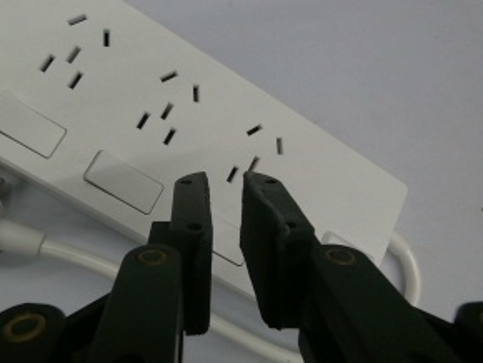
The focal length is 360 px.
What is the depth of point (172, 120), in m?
0.153
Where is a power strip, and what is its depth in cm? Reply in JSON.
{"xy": [59, 82], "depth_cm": 14.5}
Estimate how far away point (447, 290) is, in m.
0.204
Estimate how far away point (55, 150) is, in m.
0.141
